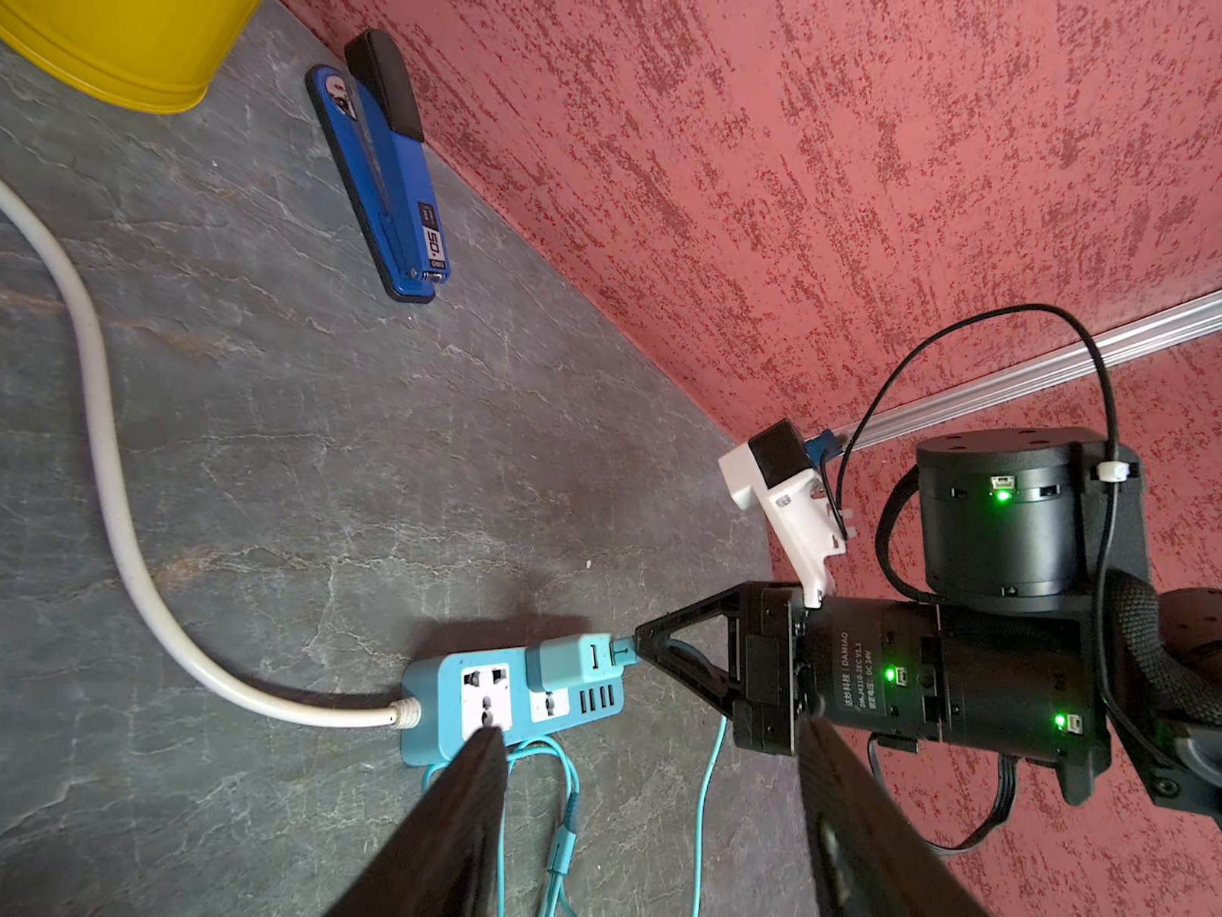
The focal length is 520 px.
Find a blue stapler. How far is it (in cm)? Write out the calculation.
Pixel: (364, 103)
Edge pixels: (345, 186), (425, 156)
Apparent size = √((425 − 345)² + (186 − 156)²) = 85 px
Real size ≈ 5.6 cm
Depth = focal length × real size ÷ apparent size = 520 × 5.6 ÷ 85 = 34.3 cm
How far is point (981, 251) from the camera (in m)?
0.573
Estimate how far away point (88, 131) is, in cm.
23.3
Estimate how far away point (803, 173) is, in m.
0.485
